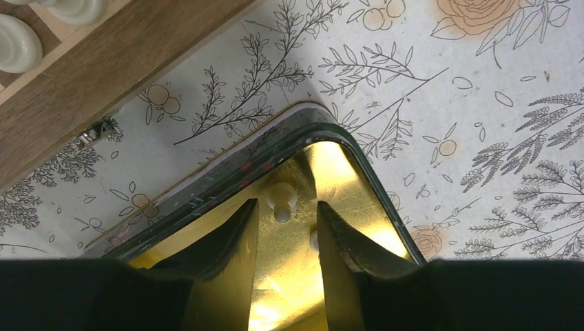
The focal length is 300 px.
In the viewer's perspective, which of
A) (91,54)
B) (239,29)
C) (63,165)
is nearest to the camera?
(91,54)

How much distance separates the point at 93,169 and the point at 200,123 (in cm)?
6.4

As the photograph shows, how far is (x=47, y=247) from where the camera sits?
0.173m

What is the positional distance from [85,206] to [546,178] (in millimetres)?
262

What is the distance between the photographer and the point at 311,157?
152 millimetres

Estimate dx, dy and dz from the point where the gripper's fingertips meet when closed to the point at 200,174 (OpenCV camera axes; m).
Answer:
(-0.047, -0.016, 0.009)

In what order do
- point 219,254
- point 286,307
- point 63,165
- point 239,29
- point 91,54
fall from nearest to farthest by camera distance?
point 219,254 → point 91,54 → point 239,29 → point 63,165 → point 286,307

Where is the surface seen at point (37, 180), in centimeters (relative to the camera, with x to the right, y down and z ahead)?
(-13.6, 0.6, 15.6)

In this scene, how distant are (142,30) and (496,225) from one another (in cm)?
21.2

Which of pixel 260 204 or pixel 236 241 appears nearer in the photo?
pixel 236 241

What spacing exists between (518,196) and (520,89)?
0.064 meters

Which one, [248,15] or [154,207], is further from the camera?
[154,207]

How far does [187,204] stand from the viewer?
115 mm

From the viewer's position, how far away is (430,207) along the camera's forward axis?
6.80 inches

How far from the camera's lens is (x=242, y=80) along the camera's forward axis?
140mm

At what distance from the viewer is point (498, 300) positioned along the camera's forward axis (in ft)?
0.100

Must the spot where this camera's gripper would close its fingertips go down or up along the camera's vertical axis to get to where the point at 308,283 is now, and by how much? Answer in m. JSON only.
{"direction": "down", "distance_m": 0.054}

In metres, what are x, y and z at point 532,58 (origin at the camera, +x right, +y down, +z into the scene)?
(0.115, -0.053, 0.141)

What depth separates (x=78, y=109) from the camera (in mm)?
118

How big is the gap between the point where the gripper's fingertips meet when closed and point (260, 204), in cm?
2.0

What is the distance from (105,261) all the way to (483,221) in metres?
0.201

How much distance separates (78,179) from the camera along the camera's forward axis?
0.157 m

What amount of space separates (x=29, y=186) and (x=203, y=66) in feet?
0.383

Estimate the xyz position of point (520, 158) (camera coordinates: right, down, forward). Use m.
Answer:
(0.125, -0.005, 0.162)

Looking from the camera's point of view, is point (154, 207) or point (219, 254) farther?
point (154, 207)

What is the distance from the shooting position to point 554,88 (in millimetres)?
147

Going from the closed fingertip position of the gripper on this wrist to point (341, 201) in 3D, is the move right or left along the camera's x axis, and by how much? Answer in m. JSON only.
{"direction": "right", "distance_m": 0.029}
